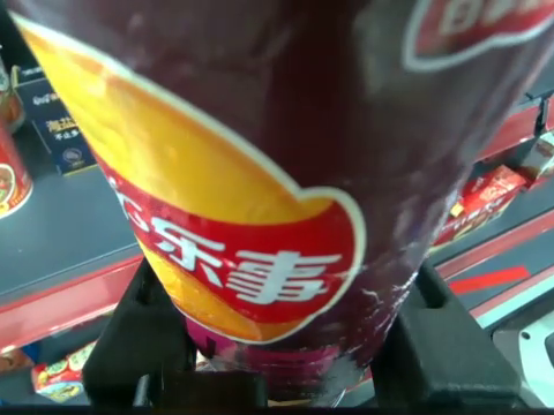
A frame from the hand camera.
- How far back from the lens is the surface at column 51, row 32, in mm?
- 35 millimeters
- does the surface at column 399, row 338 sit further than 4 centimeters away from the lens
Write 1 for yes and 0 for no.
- 1
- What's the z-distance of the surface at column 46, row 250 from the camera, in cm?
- 28.4 centimeters
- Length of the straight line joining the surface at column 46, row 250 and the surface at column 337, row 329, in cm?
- 29.3 centimeters
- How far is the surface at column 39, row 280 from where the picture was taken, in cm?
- 26.9 centimeters
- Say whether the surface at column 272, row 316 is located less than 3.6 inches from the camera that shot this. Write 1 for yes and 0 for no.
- 1
